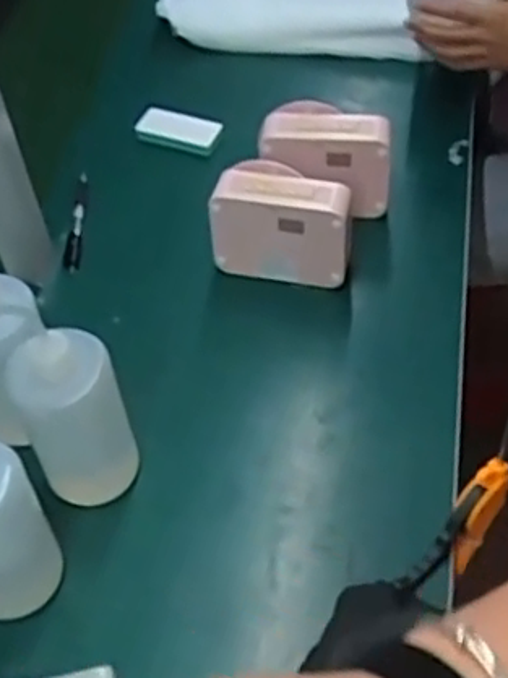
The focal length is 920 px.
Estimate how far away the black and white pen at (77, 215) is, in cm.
95.1
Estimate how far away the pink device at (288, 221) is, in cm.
87.9
